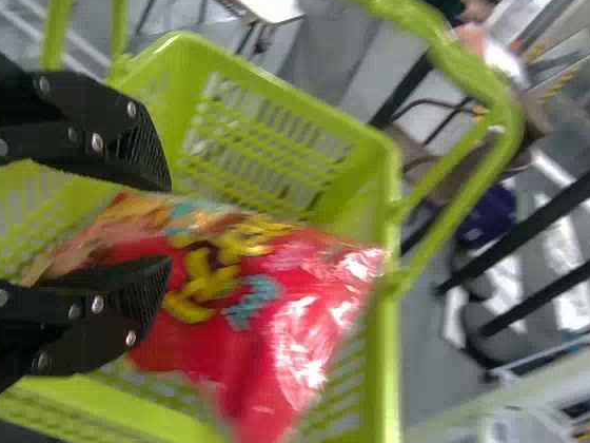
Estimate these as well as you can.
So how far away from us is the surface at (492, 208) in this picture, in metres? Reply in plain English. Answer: The picture puts the surface at (492, 208) at a depth of 2.27 m.
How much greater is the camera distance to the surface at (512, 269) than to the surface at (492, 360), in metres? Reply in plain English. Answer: Compared with the surface at (492, 360), the surface at (512, 269) is farther from the lens by 0.78 m.
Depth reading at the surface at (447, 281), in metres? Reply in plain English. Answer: The distance from the camera to the surface at (447, 281) is 1.95 m.
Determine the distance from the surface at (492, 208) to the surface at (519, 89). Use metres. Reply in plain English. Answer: Between the surface at (492, 208) and the surface at (519, 89), the distance is 1.25 m.
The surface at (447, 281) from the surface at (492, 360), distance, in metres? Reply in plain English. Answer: A string stretched from the surface at (447, 281) to the surface at (492, 360) would measure 0.40 m.
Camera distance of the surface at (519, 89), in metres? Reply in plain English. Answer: Looking through the camera, the surface at (519, 89) is about 1.15 m away.
